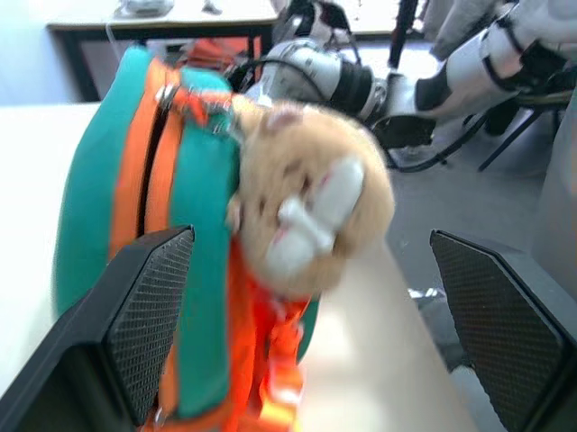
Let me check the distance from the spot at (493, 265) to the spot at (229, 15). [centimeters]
about 101.1 centimeters
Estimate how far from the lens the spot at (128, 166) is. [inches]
about 5.9 inches
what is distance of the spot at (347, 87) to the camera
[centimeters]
about 36.4 centimeters
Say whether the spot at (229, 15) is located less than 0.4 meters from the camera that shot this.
nope
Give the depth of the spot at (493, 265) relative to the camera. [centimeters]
about 7.4 centimeters
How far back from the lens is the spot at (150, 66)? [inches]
about 7.1 inches
